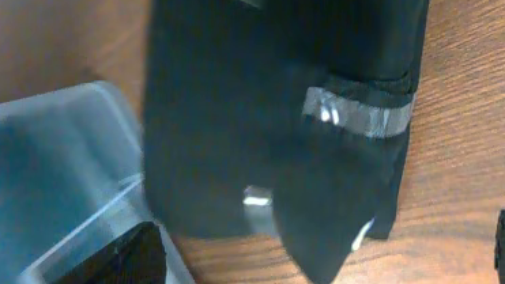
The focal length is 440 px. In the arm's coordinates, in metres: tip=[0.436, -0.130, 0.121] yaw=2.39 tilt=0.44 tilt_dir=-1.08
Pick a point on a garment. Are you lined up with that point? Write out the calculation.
Garment: pixel (297, 60)
Going straight down, the gripper lands at: (402, 115)
Error right in the image ≈ -0.040 m
Error up in the image ≈ 0.020 m
Image right, in the arm's axes = (cos(yaw), sin(yaw)) = (cos(2.39), sin(2.39)) = (-0.731, 0.683)
Image up, in the arm's axes = (-sin(yaw), cos(yaw)) = (-0.683, -0.731)
Move = error right · image right + error up · image up = -0.040 · (-0.731, 0.683) + 0.020 · (-0.683, -0.731) = (0.016, -0.042) m
Goal = tip + move = (0.436, -0.130) + (0.016, -0.042) = (0.452, -0.172) m
Distance to move = √(0.016² + (-0.042)²) = 0.045 m
Lined up (within 0.02 m)? 0.045 ≥ 0.02, so no
